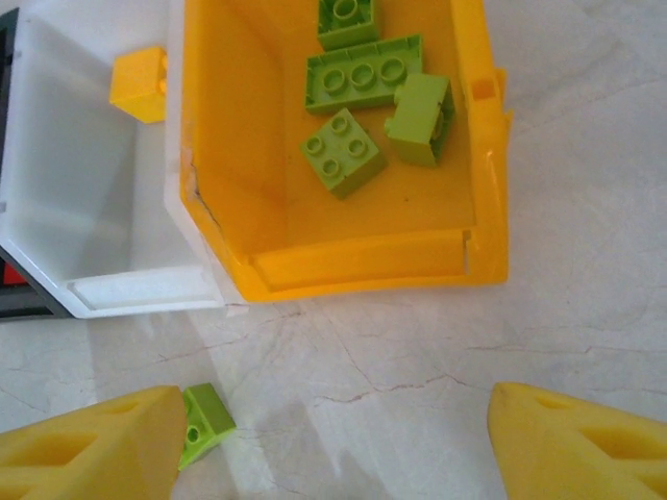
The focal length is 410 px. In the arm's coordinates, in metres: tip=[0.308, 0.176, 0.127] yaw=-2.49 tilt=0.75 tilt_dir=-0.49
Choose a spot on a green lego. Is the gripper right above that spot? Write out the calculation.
Green lego: at (418, 130)
Going straight down, the gripper lands at: (420, 369)
Error right in the picture ≈ 0.012 m
Error up in the picture ≈ 0.104 m
Picture right, in the arm's axes = (cos(yaw), sin(yaw)) = (cos(-2.49), sin(-2.49)) = (-0.795, -0.606)
Picture up, in the arm's axes = (-sin(yaw), cos(yaw)) = (0.606, -0.795)
Move = error right * picture right + error up * picture up = 0.012 * (-0.795, -0.606) + 0.104 * (0.606, -0.795) = (0.053, -0.090) m
Goal = tip + move = (0.308, 0.176) + (0.053, -0.090) = (0.361, 0.086) m
Length of the move = sqrt(0.053^2 + (-0.090)^2) = 0.104 m
Lined up (within 0.02 m)? 0.104 >= 0.02, so no
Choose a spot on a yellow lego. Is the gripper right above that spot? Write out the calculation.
Yellow lego: at (140, 72)
Going straight down, the gripper lands at: (420, 369)
Error right in the picture ≈ -0.155 m
Error up in the picture ≈ 0.179 m
Picture right, in the arm's axes = (cos(yaw), sin(yaw)) = (cos(-2.49), sin(-2.49)) = (-0.795, -0.606)
Picture up, in the arm's axes = (-sin(yaw), cos(yaw)) = (0.606, -0.795)
Move = error right * picture right + error up * picture up = -0.155 * (-0.795, -0.606) + 0.179 * (0.606, -0.795) = (0.232, -0.048) m
Goal = tip + move = (0.308, 0.176) + (0.232, -0.048) = (0.540, 0.128) m
Length of the move = sqrt(0.232^2 + (-0.048)^2) = 0.237 m
Lined up (within 0.02 m)? 0.237 >= 0.02, so no
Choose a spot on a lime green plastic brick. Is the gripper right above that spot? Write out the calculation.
Lime green plastic brick: at (362, 75)
Going straight down, the gripper lands at: (420, 369)
Error right in the picture ≈ -0.019 m
Error up in the picture ≈ 0.153 m
Picture right, in the arm's axes = (cos(yaw), sin(yaw)) = (cos(-2.49), sin(-2.49)) = (-0.795, -0.606)
Picture up, in the arm's axes = (-sin(yaw), cos(yaw)) = (0.606, -0.795)
Move = error right * picture right + error up * picture up = -0.019 * (-0.795, -0.606) + 0.153 * (0.606, -0.795) = (0.108, -0.110) m
Goal = tip + move = (0.308, 0.176) + (0.108, -0.110) = (0.416, 0.066) m
Length of the move = sqrt(0.108^2 + (-0.110)^2) = 0.154 m
Lined up (within 0.02 m)? 0.154 >= 0.02, so no
